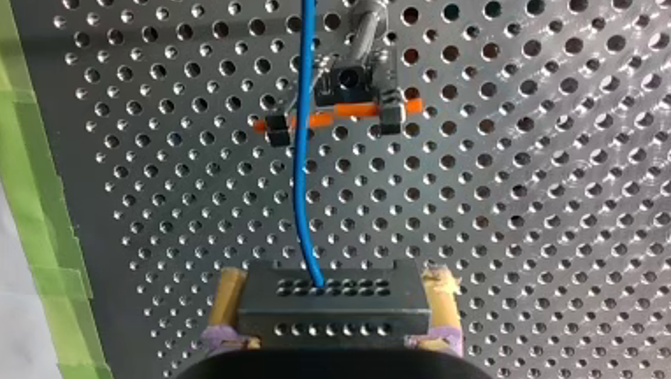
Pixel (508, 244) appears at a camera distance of 32 centimeters.
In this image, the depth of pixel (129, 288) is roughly 37 centimeters.
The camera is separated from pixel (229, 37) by 29 centimeters.
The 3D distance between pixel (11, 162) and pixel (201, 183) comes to 12 centimeters.
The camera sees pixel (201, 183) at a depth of 33 centimeters.
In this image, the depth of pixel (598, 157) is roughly 30 centimeters.
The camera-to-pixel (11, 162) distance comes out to 34 centimeters.
